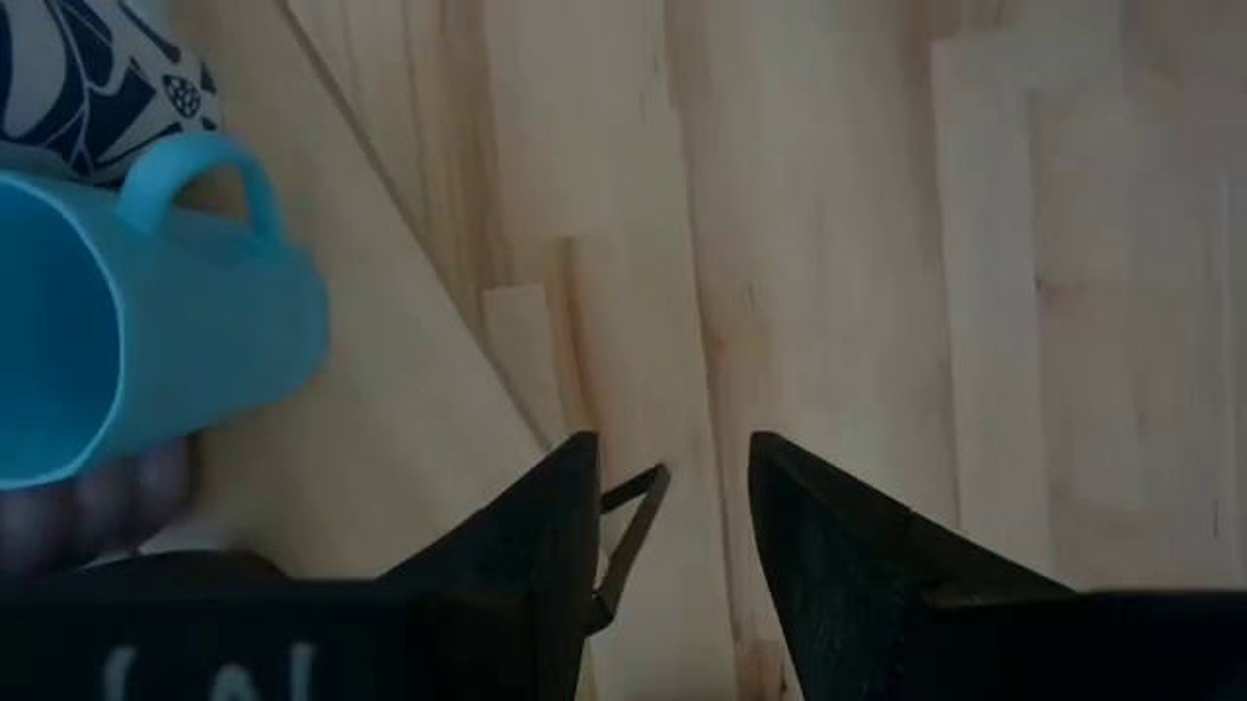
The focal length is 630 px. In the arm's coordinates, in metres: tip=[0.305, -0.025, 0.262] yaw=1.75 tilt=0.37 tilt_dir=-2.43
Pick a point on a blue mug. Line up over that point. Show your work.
Blue mug: at (166, 302)
Going straight down, the gripper lands at: (736, 375)
Error right in the picture ~ -0.151 m
Error up in the picture ~ 0.032 m
Picture right, in the arm's axes = (cos(yaw), sin(yaw)) = (cos(1.75), sin(1.75)) = (-0.178, 0.984)
Picture up, in the arm's axes = (-sin(yaw), cos(yaw)) = (-0.984, -0.178)
Move = error right * picture right + error up * picture up = -0.151 * (-0.178, 0.984) + 0.032 * (-0.984, -0.178) = (-0.005, -0.154) m
Target = tip + move = (0.305, -0.025) + (-0.005, -0.154) = (0.300, -0.179) m
Length of the move = sqrt((-0.005)**2 + (-0.154)**2) = 0.154 m
Lined up already (within 0.02 m)? 0.154 >= 0.02, so no
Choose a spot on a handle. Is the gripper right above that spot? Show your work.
Handle: at (188, 154)
Going straight down, the gripper lands at: (736, 375)
Error right in the picture ~ -0.142 m
Error up in the picture ~ 0.074 m
Picture right, in the arm's axes = (cos(yaw), sin(yaw)) = (cos(1.75), sin(1.75)) = (-0.178, 0.984)
Picture up, in the arm's axes = (-sin(yaw), cos(yaw)) = (-0.984, -0.178)
Move = error right * picture right + error up * picture up = -0.142 * (-0.178, 0.984) + 0.074 * (-0.984, -0.178) = (-0.048, -0.153) m
Target = tip + move = (0.305, -0.025) + (-0.048, -0.153) = (0.257, -0.178) m
Length of the move = sqrt((-0.048)**2 + (-0.153)**2) = 0.160 m
Lined up (within 0.02 m)? 0.160 >= 0.02, so no
